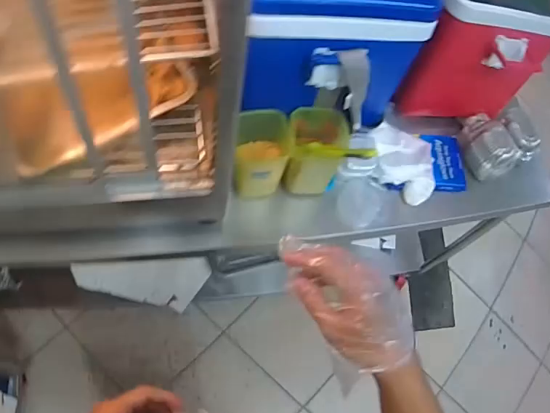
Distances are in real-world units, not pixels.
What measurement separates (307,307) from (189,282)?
1.00 m

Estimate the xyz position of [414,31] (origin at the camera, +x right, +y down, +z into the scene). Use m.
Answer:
(0.217, -0.246, 0.603)

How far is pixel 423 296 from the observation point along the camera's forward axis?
1608mm

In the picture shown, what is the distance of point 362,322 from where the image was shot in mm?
403

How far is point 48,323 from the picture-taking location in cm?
138.3

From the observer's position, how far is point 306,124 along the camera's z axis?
0.77 metres

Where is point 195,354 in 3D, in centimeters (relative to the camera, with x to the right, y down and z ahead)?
(-24.7, 49.9, 143.3)

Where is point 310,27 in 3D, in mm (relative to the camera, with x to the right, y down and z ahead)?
(56, -229, 552)

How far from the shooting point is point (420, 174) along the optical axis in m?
0.85

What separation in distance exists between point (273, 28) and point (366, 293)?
338 mm

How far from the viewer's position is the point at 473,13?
638mm

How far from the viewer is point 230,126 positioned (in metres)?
0.54

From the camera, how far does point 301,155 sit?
2.404 ft

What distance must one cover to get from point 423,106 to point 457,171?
0.15 metres

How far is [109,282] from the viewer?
1.30m
